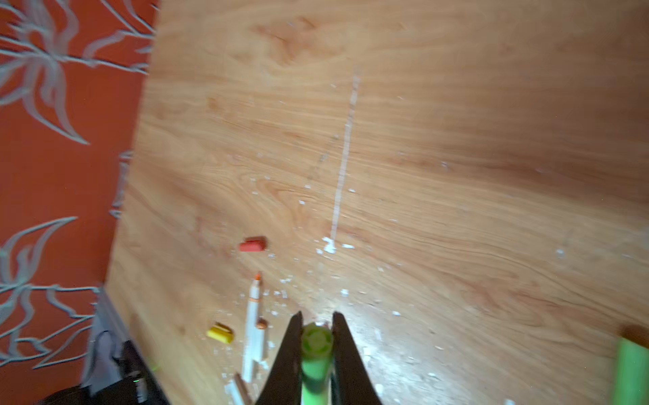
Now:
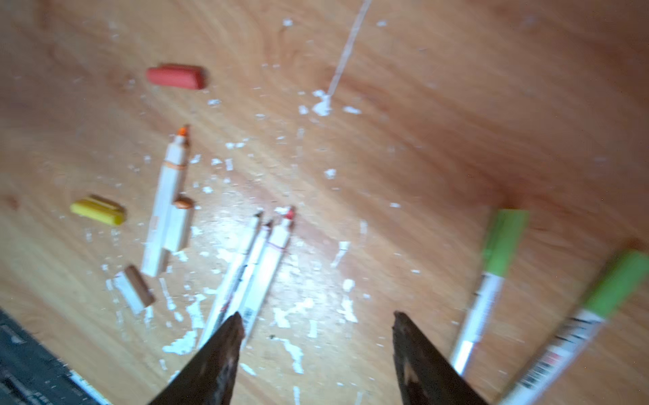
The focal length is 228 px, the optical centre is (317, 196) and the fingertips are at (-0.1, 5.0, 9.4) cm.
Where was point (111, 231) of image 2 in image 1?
[226, 348]
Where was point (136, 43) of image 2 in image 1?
[233, 229]
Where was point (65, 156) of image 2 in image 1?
[205, 299]
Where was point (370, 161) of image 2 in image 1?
[369, 280]
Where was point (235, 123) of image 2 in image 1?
[284, 266]
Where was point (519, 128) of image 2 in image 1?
[471, 237]
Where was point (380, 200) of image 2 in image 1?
[384, 310]
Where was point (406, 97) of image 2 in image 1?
[380, 231]
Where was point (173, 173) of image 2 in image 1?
[254, 305]
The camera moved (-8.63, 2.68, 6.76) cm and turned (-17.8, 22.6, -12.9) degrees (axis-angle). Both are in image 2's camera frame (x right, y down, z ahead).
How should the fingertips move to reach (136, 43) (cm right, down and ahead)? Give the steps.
In image 1: (233, 229)
Lens distortion: small, but non-square pixels can throw off triangulation
Estimated depth ≈ 17.8 cm
Right of the camera ≈ -14.2 cm
Down from the camera ≈ -11.3 cm
From the fingertips = (right, down, depth) - fingertips = (-14.2, -11.3, 17.8) - (-0.1, 5.0, 9.4) = (-14.1, -16.3, 8.4) cm
Between the fingers? no
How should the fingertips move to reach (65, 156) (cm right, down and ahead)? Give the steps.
In image 1: (205, 299)
Lens distortion: small, but non-square pixels can throw off triangulation
Estimated depth ≈ 20.4 cm
Right of the camera ≈ -22.7 cm
Down from the camera ≈ -3.4 cm
From the fingertips = (right, down, depth) - fingertips = (-22.7, -3.4, 20.4) - (-0.1, 5.0, 9.4) = (-22.6, -8.4, 11.0) cm
Between the fingers? no
